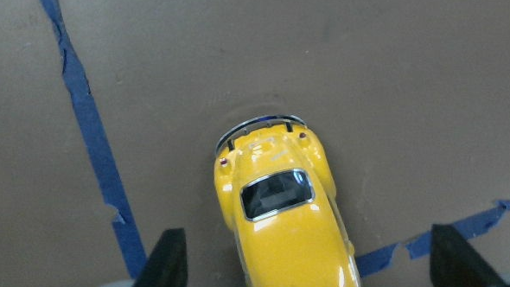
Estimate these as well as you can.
Find the gripper displacement, left-right and up-down in the camera view, that aligns it with the car @ (275, 186).
12 mm to the left and 24 mm up
